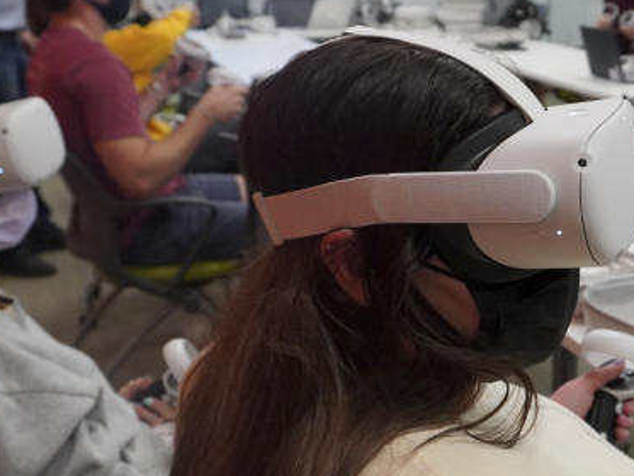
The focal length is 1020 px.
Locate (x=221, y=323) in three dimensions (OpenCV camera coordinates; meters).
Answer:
(-0.08, 0.08, 0.92)

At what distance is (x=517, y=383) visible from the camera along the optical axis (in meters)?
0.82

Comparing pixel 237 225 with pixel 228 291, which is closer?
pixel 228 291

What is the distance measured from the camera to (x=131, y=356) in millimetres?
3745

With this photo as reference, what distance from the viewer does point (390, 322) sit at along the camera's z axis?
78 centimetres

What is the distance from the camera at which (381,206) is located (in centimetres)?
75

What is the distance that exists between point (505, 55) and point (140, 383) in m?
4.28

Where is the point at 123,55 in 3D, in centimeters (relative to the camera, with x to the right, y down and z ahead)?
(-62, -59, 361)

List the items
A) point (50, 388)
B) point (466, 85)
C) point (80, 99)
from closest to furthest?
1. point (466, 85)
2. point (50, 388)
3. point (80, 99)

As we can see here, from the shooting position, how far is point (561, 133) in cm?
75

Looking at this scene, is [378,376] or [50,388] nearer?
[378,376]

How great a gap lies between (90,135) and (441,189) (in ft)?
8.01

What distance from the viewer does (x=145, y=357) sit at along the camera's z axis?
3790 millimetres

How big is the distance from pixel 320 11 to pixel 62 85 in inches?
158

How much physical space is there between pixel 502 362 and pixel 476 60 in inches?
9.4

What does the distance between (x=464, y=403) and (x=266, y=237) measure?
9.6 inches

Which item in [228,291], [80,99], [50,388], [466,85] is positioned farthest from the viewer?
[80,99]

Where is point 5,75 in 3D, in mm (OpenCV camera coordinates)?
(-1454, -761, 5361)

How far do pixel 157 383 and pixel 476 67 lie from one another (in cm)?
146

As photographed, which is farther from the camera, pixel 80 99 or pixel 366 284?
pixel 80 99

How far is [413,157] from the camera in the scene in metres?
0.76

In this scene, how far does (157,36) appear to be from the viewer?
141 inches

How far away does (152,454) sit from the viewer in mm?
1601
